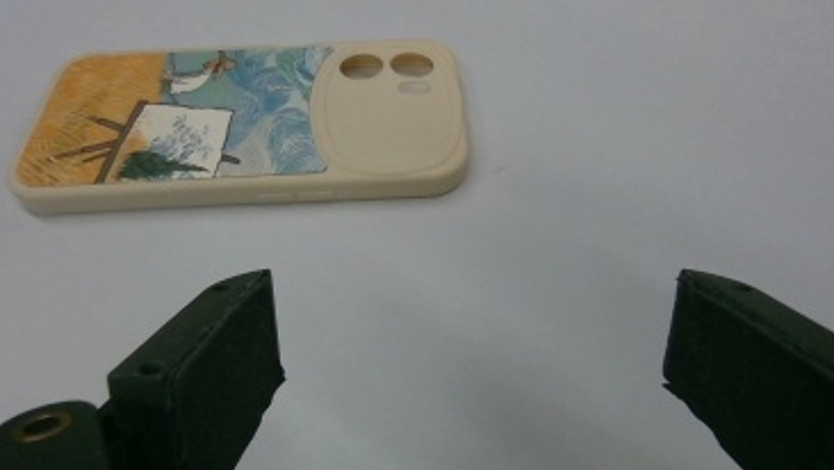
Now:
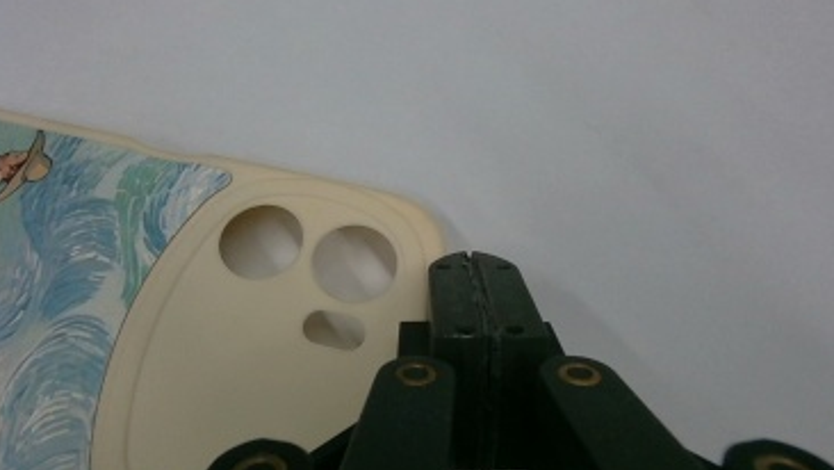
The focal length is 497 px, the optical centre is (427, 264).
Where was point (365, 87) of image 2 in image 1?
[36, 38]
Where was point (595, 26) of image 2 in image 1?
out of view
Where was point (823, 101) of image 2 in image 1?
out of view
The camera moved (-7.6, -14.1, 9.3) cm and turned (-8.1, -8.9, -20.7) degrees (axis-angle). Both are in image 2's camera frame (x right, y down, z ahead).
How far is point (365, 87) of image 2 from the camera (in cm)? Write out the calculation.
Same point in image 1: (36, 38)
Lens distortion: small
Corrected for the turn = (36, 38) rotated by (8.1, 8.9, 20.7) degrees = (231, -140)
Parallax in y = -140 - 87 = -227 px
Pixels from centre = -140 - 264 = -404 px
Depth = (focal length * move down - pixels from centre * move ahead) / parallax = (497 * (-14.1) - (-404) * 9.3) / (-227) = (-7007.7 - (-3757.2)) / (-227) = -3250.5 / (-227) = 14.3 cm
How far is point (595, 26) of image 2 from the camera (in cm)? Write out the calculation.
Same point in image 1: out of view, so can't triangulate
Depth ~ 15.3 cm
